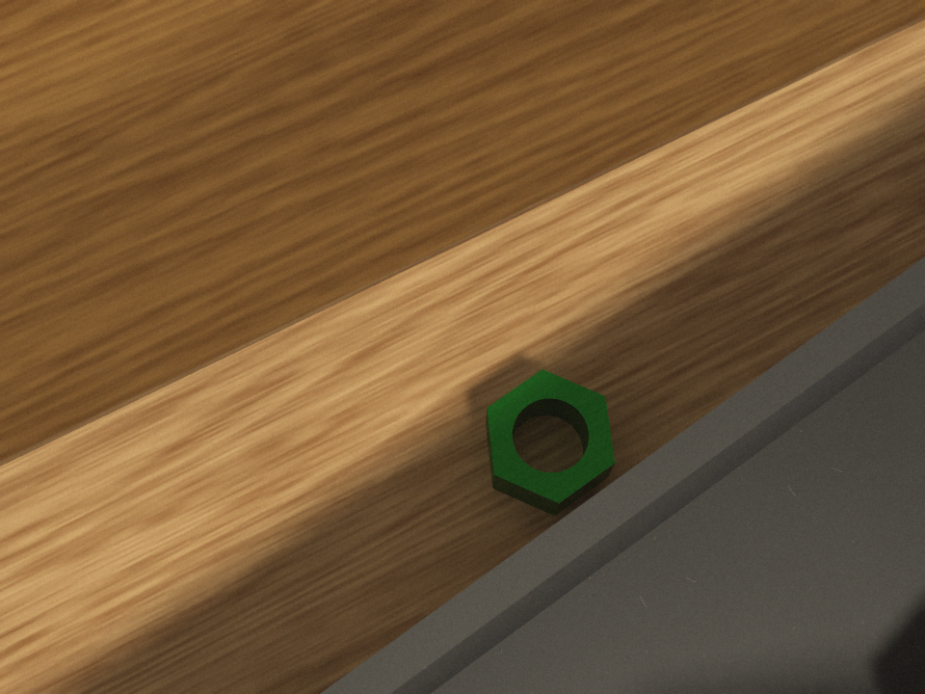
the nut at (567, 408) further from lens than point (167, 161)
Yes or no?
No.
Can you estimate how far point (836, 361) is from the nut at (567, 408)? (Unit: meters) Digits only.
0.084
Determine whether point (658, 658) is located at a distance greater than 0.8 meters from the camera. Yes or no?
No.
